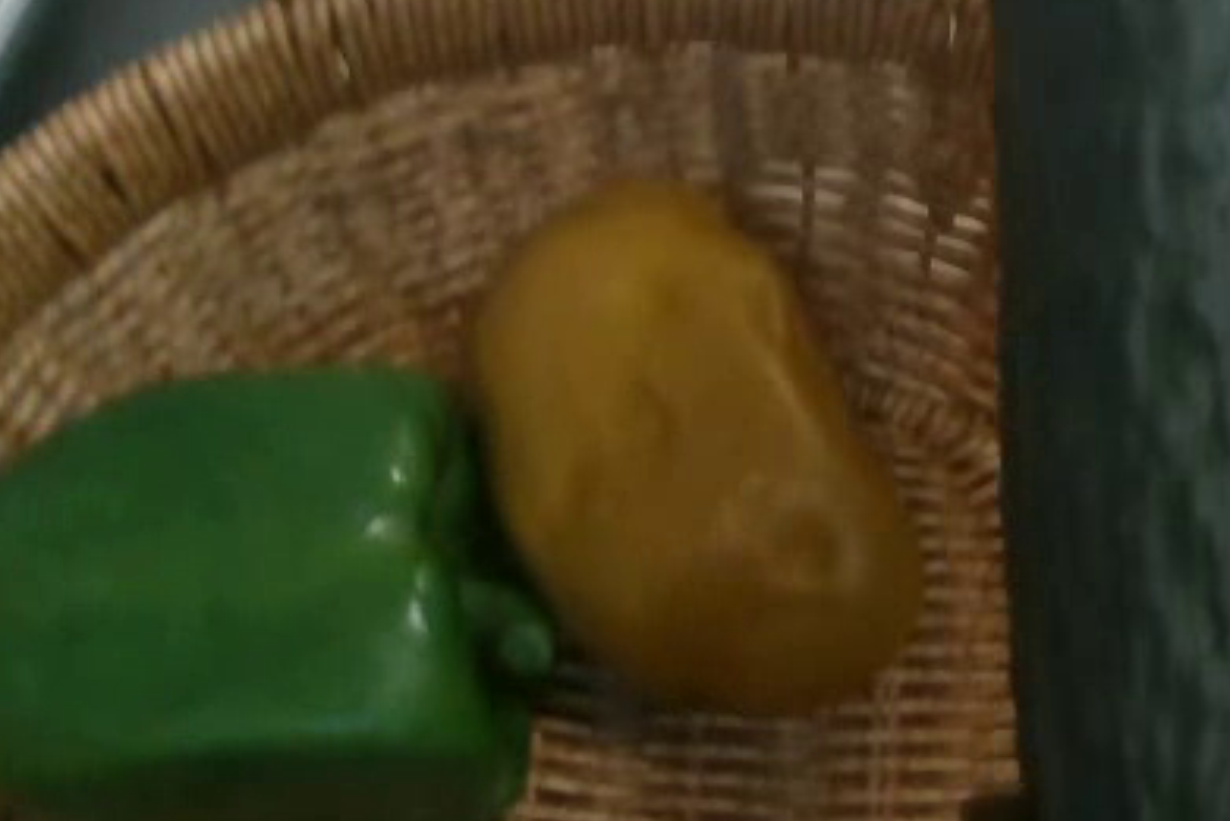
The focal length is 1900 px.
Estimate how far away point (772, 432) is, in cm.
27.7
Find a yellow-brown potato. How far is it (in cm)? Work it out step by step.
Location: (687, 457)
Edge pixels: (550, 221), (809, 714)
Size in the image = sqrt((809 - 550)**2 + (714 - 221)**2) = 557 px
True size ~ 8.5 cm
Depth = focal length * true size / size in the image = 1900 * 8.5 / 557 = 29.0 cm
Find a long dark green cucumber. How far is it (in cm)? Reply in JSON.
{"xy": [1184, 426], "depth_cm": 14.5}
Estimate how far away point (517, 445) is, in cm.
28.2
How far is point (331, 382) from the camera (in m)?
0.281
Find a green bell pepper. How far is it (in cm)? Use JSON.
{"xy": [234, 618], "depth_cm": 26.6}
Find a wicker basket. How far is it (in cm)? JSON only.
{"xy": [687, 14], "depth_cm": 29.3}
